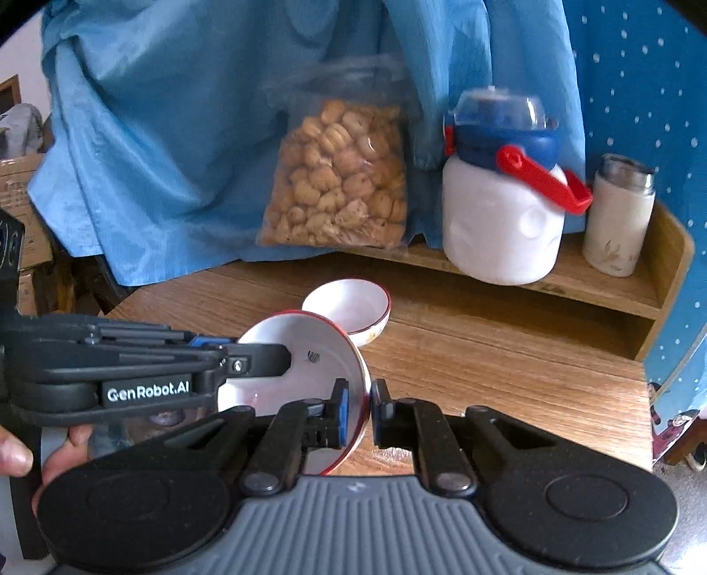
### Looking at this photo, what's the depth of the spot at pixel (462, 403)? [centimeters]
26.0 centimeters

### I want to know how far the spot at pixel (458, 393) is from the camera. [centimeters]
26.8 centimeters

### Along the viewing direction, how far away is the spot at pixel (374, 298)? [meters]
0.339 meters

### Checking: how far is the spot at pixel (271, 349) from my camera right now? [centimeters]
16.7 centimeters

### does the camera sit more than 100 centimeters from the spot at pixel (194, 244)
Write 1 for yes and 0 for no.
0

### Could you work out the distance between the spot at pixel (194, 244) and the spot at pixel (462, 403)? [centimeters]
46.9 centimeters

